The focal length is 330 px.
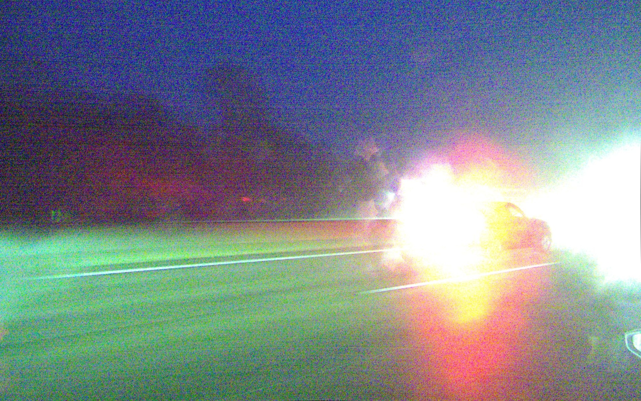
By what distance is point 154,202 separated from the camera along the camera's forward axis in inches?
1397

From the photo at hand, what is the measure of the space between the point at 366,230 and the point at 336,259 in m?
4.14

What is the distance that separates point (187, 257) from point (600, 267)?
34.8 feet

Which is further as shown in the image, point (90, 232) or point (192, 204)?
point (192, 204)

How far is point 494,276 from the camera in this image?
690 cm

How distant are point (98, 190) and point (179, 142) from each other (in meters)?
9.04

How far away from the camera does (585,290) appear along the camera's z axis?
589 cm

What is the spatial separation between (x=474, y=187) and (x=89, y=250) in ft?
119

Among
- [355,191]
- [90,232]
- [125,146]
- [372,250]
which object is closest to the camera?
[90,232]

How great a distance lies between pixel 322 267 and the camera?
7.55 m

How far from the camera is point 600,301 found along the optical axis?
5.28 m

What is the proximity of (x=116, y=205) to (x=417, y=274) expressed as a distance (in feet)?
116

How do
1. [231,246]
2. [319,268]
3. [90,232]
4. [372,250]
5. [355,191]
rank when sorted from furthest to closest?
1. [355,191]
2. [372,250]
3. [231,246]
4. [90,232]
5. [319,268]

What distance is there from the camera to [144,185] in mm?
34739

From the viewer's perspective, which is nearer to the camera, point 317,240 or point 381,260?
point 381,260

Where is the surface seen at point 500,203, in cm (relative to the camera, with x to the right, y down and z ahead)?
(2128, 2, 3940)

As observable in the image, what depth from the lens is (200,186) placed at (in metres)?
39.5

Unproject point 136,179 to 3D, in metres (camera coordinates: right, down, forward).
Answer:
(-19.33, -2.32, 34.13)

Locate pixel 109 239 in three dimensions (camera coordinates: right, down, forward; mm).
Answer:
(-5377, 890, 8254)

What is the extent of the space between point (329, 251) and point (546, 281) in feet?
18.1

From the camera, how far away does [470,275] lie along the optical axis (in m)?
7.07

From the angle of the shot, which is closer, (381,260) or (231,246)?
(381,260)

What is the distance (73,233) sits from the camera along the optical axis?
792cm
